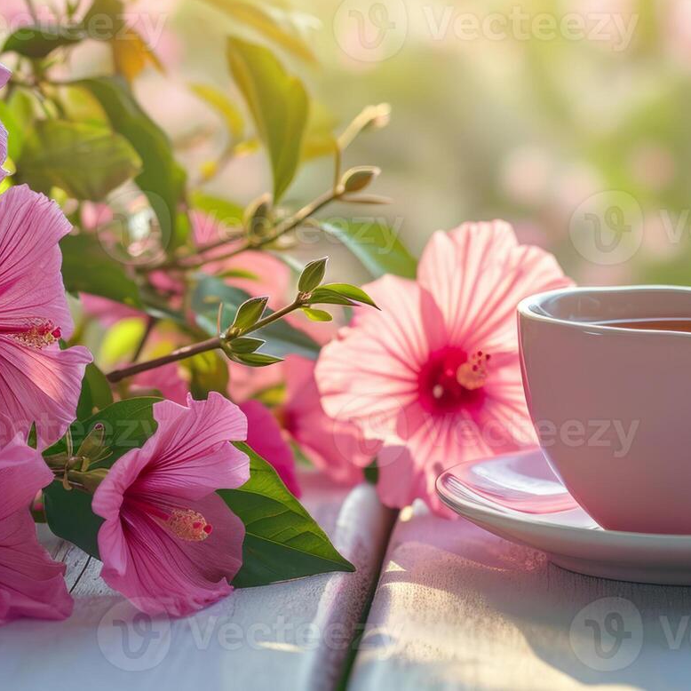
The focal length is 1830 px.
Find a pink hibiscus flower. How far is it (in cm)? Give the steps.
Position in the image: (440, 359)
Edges: (379, 494), (505, 223)
Span in the image = √((505 - 379)² + (494 - 223)²) = 299 px
Physical span ≈ 9.3 cm
Depth = focal length × physical span / span in the image = 1830 × 9.3 / 299 = 56.9 cm
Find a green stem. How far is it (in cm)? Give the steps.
Position in the image: (202, 345)
Edges: (108, 379), (304, 304)
Span in the image = √((304 - 108)² + (379 - 304)²) = 210 px
Physical span ≈ 6.0 cm
Depth = focal length × physical span / span in the image = 1830 × 6.0 / 210 = 52.3 cm
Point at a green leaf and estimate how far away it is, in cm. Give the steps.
Position in the image: (151, 154)
Edges: (107, 78), (186, 238)
Span in the image = √((186 - 107)² + (238 - 78)²) = 178 px
Physical span ≈ 5.8 cm
Depth = focal length × physical span / span in the image = 1830 × 5.8 / 178 = 59.6 cm
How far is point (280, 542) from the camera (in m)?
0.511
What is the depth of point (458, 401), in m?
0.574
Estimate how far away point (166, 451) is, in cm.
48.6
